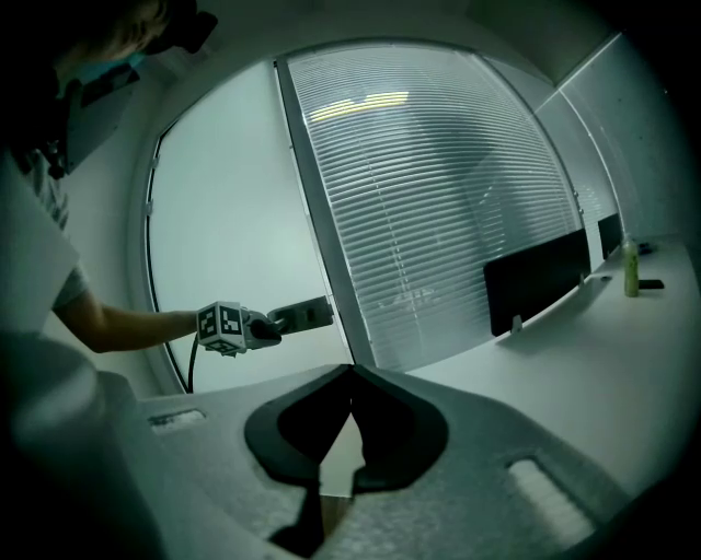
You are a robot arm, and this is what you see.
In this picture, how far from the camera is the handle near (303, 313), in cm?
Around 40 cm.

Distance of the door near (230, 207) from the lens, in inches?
About 18 in from the camera.

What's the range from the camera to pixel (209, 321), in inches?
Its depth is about 9 in.

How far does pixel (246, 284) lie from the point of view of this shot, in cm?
Maybe 47 cm.

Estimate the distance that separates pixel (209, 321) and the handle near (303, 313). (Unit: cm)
Somewhere around 21 cm.

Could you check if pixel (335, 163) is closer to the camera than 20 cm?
No

